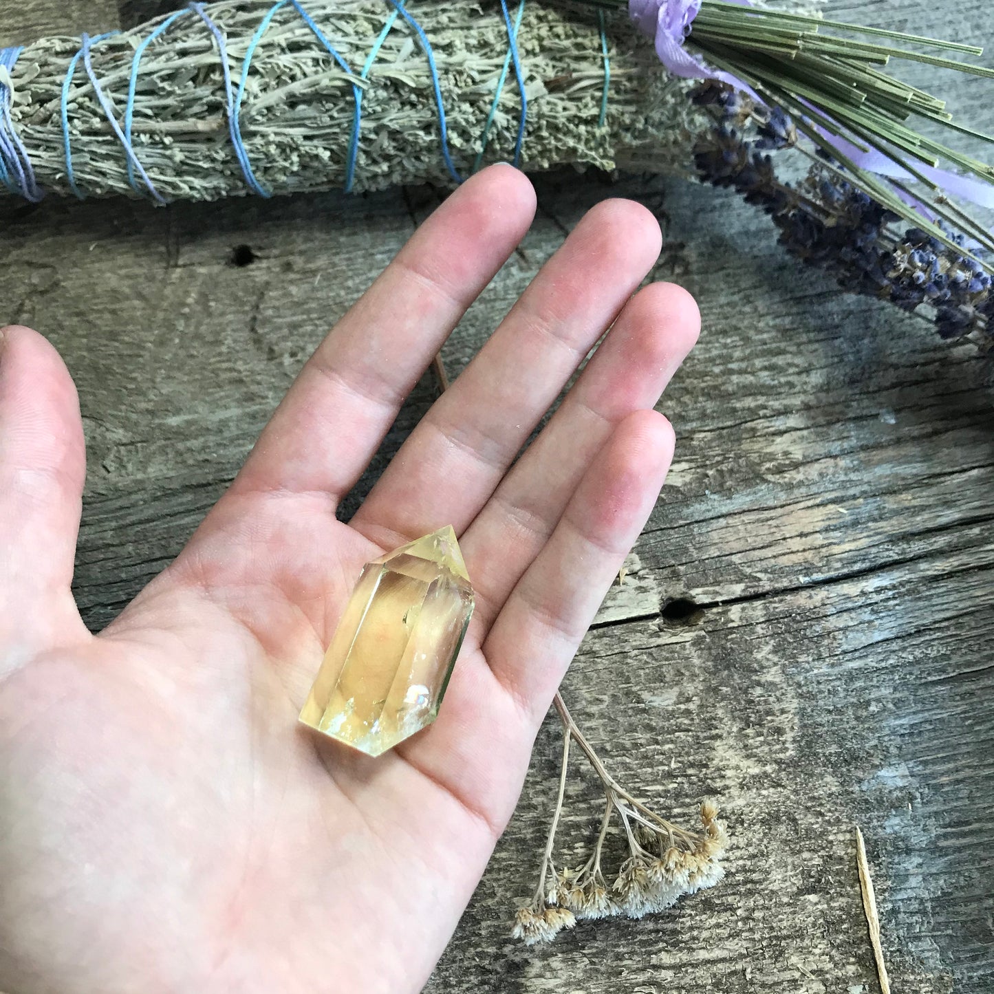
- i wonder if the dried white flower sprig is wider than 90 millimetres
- no
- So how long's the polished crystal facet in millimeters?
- roughly 43 millimetres
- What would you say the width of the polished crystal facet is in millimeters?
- roughly 22 millimetres
